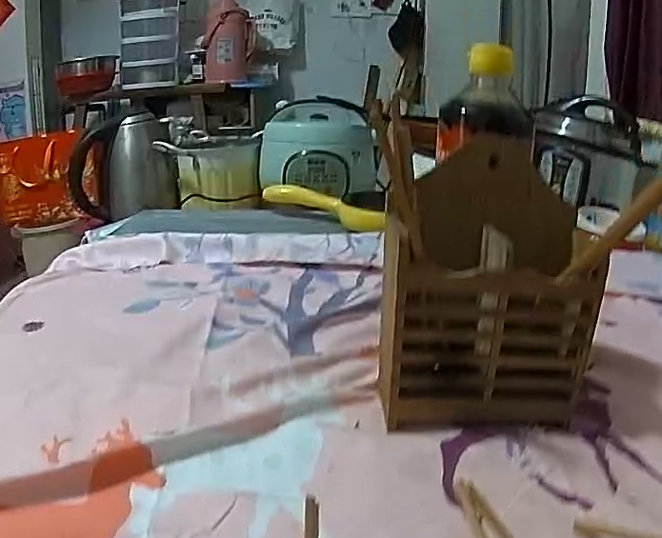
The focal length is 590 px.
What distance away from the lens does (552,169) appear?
1036 mm

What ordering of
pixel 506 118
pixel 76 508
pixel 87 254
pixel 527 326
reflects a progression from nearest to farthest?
1. pixel 76 508
2. pixel 527 326
3. pixel 506 118
4. pixel 87 254

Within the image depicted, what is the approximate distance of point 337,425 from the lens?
1.279ft

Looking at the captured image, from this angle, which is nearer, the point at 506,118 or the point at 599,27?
the point at 506,118

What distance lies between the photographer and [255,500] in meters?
0.314

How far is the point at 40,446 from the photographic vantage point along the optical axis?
0.346 m

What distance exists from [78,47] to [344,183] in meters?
2.076

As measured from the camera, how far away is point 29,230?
195.4cm

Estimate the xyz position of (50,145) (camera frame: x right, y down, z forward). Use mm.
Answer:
(-999, -505, 1958)

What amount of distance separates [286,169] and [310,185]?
5.2cm

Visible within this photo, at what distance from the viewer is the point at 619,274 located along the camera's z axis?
75.3cm

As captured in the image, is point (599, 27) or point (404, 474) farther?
point (599, 27)

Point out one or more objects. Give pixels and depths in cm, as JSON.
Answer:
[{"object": "soy sauce bottle", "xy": [482, 99], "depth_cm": 42.3}, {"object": "wooden utensil holder", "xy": [491, 337], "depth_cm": 37.8}]

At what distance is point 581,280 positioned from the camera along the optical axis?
36.8cm

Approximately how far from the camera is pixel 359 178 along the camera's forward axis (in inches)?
41.60

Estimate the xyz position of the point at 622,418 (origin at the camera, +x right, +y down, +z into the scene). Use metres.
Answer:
(0.230, 0.105, 0.409)

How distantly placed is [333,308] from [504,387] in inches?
8.84

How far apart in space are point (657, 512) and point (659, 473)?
0.151ft
